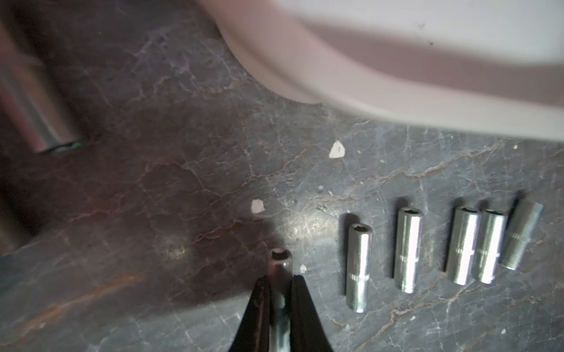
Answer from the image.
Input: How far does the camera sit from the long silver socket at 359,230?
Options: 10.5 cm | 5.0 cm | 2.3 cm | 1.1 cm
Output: 10.5 cm
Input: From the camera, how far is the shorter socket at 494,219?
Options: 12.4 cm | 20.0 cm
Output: 12.4 cm
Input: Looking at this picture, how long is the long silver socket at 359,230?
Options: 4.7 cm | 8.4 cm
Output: 4.7 cm
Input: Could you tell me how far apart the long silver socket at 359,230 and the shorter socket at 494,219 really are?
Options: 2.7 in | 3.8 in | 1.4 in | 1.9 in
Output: 3.8 in
